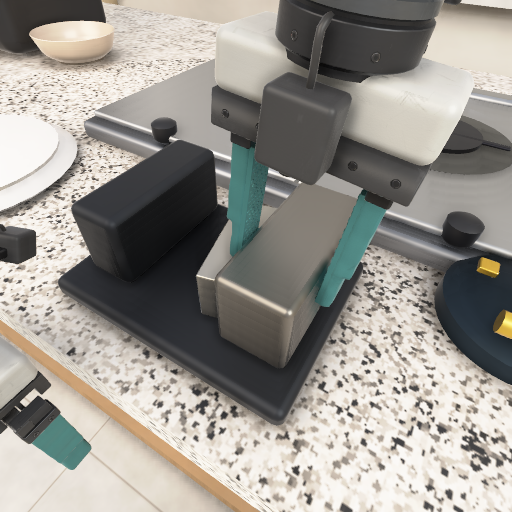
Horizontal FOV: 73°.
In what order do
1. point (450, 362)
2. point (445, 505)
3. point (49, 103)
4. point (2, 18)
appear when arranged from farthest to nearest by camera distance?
point (2, 18) → point (49, 103) → point (450, 362) → point (445, 505)

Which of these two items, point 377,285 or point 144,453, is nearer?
point 377,285

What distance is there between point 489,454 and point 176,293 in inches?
10.49

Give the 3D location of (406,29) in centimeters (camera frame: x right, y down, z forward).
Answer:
(5.3, -8.0, 12.3)

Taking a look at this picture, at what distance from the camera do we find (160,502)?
36.82 inches

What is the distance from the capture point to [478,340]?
28.4 cm

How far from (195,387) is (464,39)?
4.479 ft

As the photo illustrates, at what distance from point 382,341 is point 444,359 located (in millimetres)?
52

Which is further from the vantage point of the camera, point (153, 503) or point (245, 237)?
point (153, 503)

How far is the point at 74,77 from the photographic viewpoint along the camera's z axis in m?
0.735

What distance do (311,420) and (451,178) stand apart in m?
0.342

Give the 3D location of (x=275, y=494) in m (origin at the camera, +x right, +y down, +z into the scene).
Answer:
(0.013, 0.155, 0.225)

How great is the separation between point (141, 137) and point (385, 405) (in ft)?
1.506

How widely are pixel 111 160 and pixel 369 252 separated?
383 mm

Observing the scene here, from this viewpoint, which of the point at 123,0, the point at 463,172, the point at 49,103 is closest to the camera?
the point at 463,172

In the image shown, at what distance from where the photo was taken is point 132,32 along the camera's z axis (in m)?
0.993

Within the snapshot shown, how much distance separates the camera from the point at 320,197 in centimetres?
29.1

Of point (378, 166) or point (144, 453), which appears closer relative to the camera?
point (378, 166)

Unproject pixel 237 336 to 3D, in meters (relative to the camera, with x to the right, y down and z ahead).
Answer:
(-0.014, 0.060, 0.259)

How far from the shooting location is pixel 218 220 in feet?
1.251

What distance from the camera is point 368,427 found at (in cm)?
25.6

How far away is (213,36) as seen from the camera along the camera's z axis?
984 mm

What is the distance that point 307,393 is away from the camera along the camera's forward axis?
0.893ft
